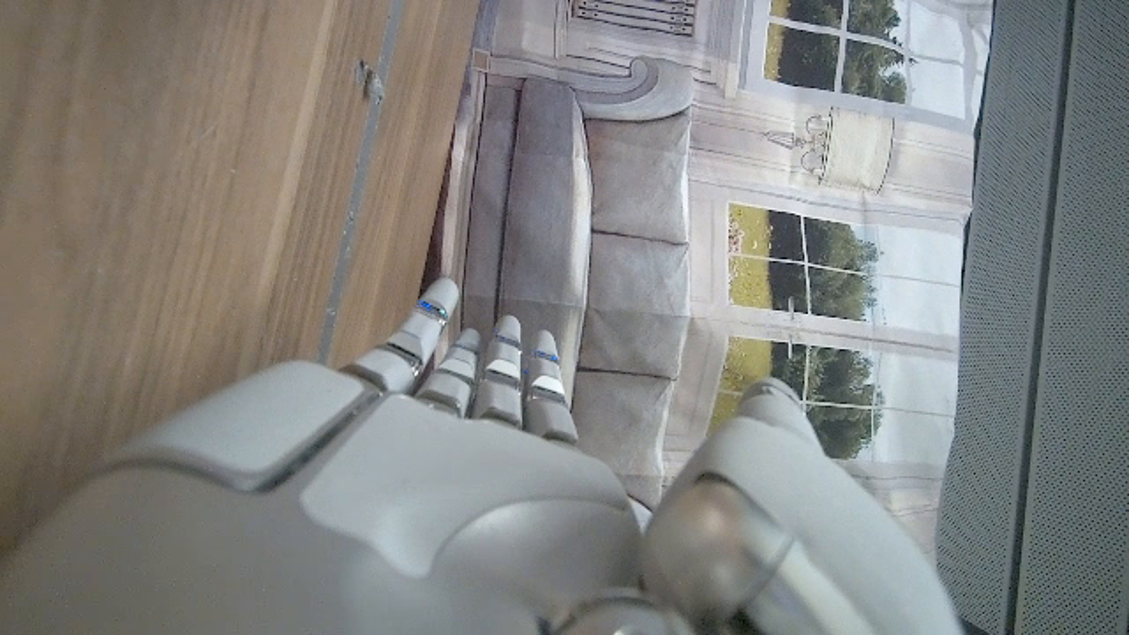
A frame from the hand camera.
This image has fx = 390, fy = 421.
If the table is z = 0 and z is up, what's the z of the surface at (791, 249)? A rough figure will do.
It's 509 mm up.

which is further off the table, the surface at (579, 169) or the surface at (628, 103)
The surface at (628, 103) is higher.

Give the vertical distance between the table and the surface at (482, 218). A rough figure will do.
It's 61 mm up.

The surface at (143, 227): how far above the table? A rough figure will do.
It's 0 mm up.

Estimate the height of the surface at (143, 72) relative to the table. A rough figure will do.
Its height is 0 mm.

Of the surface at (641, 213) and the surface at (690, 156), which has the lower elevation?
The surface at (641, 213) is lower.

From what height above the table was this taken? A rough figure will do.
The camera is at 117 mm.

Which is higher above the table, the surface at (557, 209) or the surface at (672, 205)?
It's the surface at (672, 205).

